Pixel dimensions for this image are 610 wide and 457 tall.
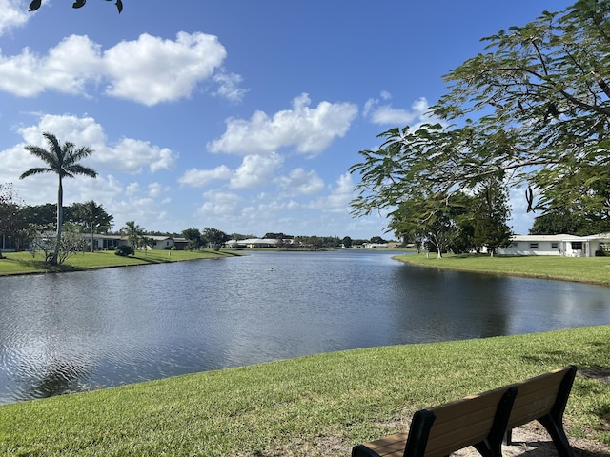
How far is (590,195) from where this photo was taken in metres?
4.31

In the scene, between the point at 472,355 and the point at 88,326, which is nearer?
the point at 472,355

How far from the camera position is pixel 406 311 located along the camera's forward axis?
16.9m

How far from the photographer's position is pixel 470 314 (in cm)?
1603

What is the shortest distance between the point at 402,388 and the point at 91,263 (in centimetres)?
4833

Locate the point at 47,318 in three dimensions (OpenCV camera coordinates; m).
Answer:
(-10.02, 3.50, 15.22)

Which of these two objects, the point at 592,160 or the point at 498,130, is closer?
the point at 592,160

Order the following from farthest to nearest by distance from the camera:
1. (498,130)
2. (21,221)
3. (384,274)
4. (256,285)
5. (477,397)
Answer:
1. (21,221)
2. (384,274)
3. (256,285)
4. (498,130)
5. (477,397)

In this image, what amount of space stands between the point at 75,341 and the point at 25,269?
28.8 meters

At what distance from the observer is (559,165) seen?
14.4 ft

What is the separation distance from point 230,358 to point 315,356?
2.56 metres

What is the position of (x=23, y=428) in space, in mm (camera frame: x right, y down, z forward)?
(-3157, 2249, 4391)

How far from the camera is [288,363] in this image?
822 cm

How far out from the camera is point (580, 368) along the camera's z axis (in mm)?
6141

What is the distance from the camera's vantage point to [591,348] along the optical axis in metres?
7.46

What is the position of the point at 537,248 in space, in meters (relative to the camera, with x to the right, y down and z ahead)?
(38.47, 3.40, 64.94)

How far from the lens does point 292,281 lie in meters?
32.5

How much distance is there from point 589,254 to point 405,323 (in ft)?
175

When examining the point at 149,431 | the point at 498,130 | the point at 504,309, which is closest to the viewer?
the point at 149,431

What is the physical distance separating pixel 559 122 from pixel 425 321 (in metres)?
11.0

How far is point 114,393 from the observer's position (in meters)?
6.41

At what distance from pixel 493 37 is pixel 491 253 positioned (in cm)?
6168

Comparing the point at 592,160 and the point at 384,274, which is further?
the point at 384,274
